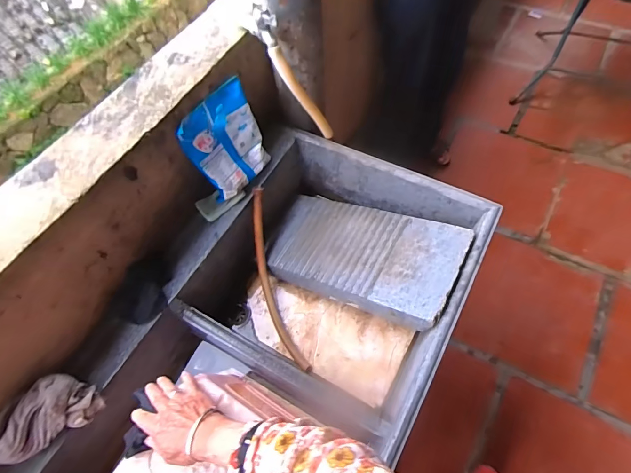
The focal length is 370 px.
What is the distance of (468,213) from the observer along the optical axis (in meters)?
0.803

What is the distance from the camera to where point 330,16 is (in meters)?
1.121

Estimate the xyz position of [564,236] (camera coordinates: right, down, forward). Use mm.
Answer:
(1173, 2, 1728)

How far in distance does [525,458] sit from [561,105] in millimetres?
1970

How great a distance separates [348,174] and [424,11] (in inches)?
24.33

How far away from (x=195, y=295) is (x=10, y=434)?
35.5 cm

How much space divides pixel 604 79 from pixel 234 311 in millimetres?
2455

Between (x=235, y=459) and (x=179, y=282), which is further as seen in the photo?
(x=179, y=282)

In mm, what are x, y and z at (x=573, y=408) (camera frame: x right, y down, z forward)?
(955, 638, 1330)

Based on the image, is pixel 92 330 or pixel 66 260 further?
pixel 92 330

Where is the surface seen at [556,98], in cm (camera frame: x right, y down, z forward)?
(144.3, -82.1, 223.6)

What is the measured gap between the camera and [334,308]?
2.869ft

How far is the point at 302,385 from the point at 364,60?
1.093 m

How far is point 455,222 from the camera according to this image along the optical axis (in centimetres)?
83.5

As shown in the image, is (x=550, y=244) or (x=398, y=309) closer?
(x=398, y=309)

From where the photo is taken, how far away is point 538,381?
1.397 m

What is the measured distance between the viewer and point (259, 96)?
2.836 feet

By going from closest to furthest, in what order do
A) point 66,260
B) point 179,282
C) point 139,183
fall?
point 66,260
point 139,183
point 179,282

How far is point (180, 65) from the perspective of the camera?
0.715m

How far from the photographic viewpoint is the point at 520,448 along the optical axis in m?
1.327

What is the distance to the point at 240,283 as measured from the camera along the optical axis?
884 millimetres

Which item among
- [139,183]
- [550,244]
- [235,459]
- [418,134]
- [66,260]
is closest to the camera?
[235,459]

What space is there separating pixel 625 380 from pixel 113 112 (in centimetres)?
203.6
